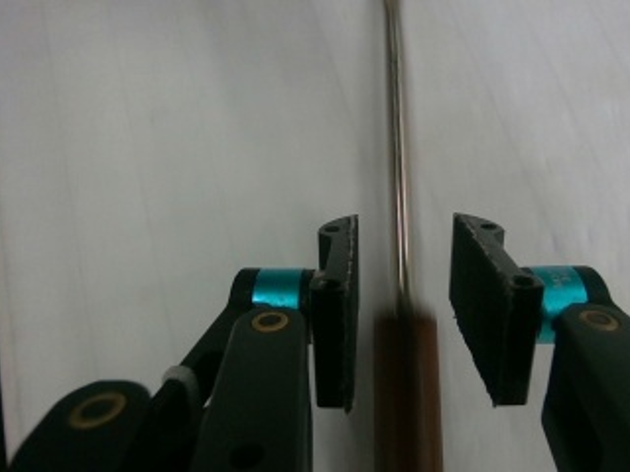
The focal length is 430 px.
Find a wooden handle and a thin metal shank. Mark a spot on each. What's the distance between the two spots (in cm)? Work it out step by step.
Wooden handle: pixel (406, 388), depth ≈ 12.1 cm
Thin metal shank: pixel (400, 240), depth ≈ 13.2 cm
Gap across the image ≈ 4.2 cm
Depth gap = 13.2 - 12.1 = 1.1 cm
Total distance = √(gap across the image² + depth gap²) = √(4.2² + 1.1²) = 4.3 cm
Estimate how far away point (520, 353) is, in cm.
7.3
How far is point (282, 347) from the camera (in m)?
0.061
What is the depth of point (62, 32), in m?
0.157
